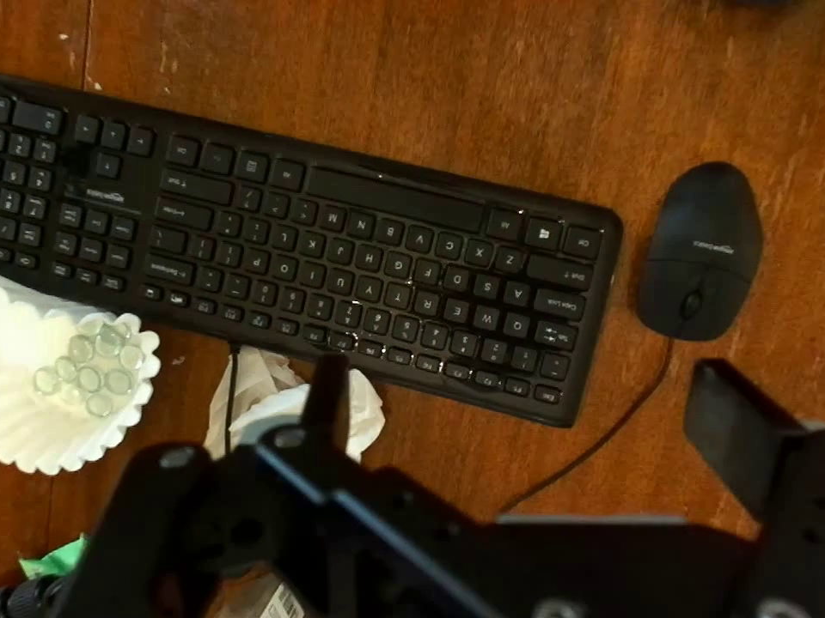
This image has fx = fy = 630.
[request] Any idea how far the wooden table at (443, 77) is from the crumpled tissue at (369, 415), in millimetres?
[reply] About 221 millimetres, straight-line.
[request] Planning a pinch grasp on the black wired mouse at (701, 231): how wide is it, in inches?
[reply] Probably around 2.4 inches.
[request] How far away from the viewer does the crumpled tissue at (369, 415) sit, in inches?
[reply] Around 16.3 inches.
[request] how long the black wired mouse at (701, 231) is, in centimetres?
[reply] around 10.6 centimetres
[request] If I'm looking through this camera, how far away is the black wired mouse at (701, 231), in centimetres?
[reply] Close to 35.7 centimetres.
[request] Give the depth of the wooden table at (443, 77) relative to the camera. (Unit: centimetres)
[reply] It's roughly 39.4 centimetres from the lens.
